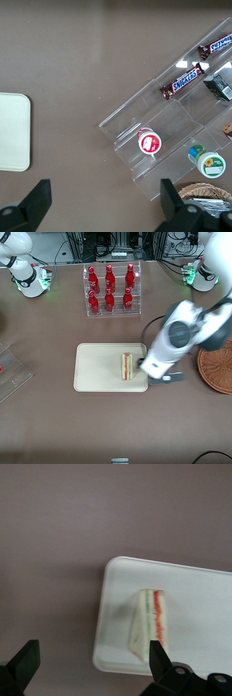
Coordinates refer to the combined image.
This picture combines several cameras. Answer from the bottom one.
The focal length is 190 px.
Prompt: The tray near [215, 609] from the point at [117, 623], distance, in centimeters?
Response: 22.2 centimeters

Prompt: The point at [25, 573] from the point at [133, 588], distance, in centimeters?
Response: 22.4 centimeters

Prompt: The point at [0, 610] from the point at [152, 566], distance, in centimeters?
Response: 33.2 centimeters

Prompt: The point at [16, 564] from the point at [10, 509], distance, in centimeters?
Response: 10.6 centimeters

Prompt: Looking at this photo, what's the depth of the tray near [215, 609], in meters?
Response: 0.424 meters

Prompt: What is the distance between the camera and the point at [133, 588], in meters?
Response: 0.397 meters

